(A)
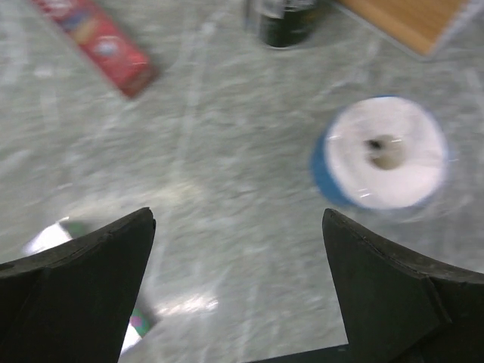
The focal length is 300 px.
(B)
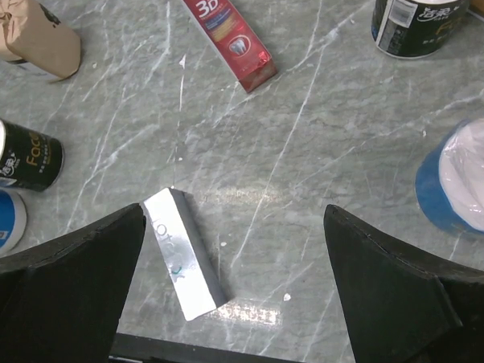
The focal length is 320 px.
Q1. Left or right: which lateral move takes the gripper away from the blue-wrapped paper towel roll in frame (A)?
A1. left

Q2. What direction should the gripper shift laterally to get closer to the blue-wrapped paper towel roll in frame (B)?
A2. right

